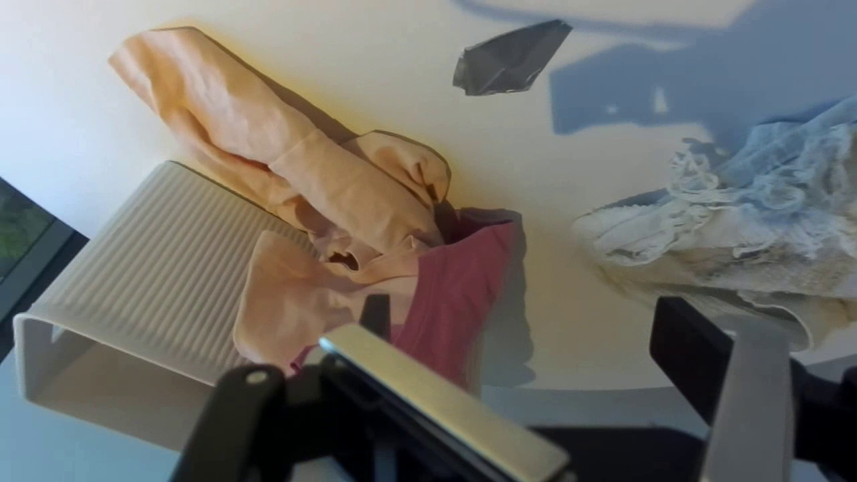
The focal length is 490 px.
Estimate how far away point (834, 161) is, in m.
0.264
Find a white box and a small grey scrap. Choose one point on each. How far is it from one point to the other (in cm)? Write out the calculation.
White box: pixel (154, 268), depth ≈ 36.6 cm
Small grey scrap: pixel (512, 59), depth ≈ 28.7 cm
Gap in the image plane ≈ 28.3 cm
Depth gap = 36.6 − 28.7 = 7.9 cm
Total distance = √(gap in the image plane² + depth gap²) = √(28.3² + 7.9²) = 29.4 cm
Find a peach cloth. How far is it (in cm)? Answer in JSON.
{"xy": [348, 180], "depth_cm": 32.8}
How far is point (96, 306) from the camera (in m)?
0.331
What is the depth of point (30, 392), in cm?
48.2
